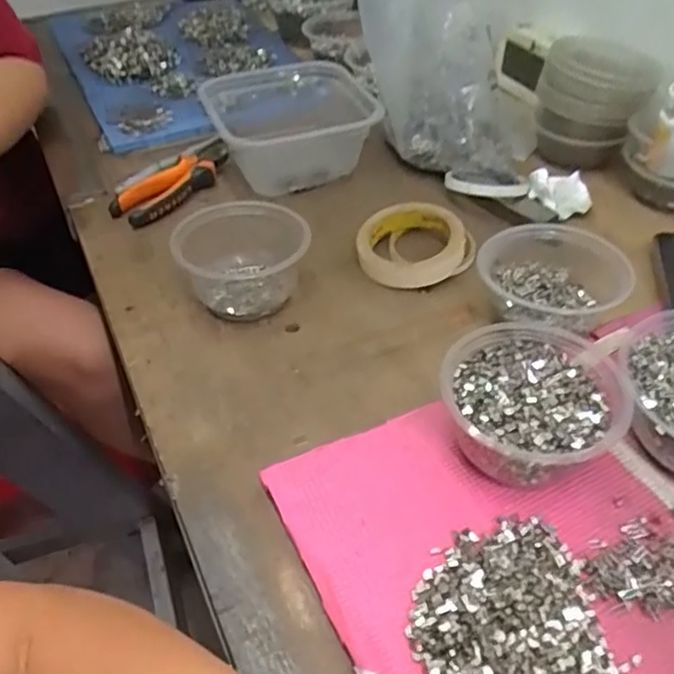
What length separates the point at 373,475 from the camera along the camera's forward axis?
0.443 metres

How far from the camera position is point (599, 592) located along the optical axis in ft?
1.238

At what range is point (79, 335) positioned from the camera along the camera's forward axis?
73.6cm

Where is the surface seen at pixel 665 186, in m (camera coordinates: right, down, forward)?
(0.325, -0.149, 0.651)

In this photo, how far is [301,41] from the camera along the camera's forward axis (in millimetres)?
948

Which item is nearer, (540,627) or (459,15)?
(540,627)

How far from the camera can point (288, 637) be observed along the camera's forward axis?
0.379 m

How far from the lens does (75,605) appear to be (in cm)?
31.9

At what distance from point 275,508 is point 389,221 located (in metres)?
0.314

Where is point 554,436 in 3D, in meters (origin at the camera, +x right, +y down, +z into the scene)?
(0.132, 0.061, 0.401)

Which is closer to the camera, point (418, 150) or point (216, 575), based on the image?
point (216, 575)

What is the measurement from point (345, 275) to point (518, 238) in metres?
0.157

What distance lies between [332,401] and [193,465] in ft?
0.373

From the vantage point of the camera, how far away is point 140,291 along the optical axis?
595mm

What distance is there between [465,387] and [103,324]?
470 millimetres

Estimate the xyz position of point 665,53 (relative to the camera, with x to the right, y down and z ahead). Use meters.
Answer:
(0.355, -0.306, 0.713)

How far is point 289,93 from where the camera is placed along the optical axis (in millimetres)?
817

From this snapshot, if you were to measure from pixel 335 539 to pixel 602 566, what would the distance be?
0.159 m

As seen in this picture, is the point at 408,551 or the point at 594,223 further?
the point at 594,223

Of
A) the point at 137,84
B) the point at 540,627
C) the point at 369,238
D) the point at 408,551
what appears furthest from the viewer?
the point at 137,84

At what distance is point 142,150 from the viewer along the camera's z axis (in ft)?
2.553

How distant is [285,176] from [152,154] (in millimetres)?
184

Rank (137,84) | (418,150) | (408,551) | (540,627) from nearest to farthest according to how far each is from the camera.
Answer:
1. (540,627)
2. (408,551)
3. (418,150)
4. (137,84)
